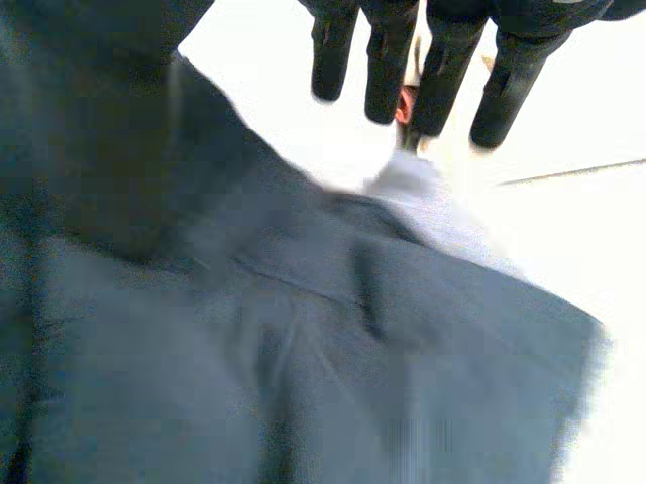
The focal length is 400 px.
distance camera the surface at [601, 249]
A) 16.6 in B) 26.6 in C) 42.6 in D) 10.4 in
B
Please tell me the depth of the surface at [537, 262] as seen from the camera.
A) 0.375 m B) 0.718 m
B
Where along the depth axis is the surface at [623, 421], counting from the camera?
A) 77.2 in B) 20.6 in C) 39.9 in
B
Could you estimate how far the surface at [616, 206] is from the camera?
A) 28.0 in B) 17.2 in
A
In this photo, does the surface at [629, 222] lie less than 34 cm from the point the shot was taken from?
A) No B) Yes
A
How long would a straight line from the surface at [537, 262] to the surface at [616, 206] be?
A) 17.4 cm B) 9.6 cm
A
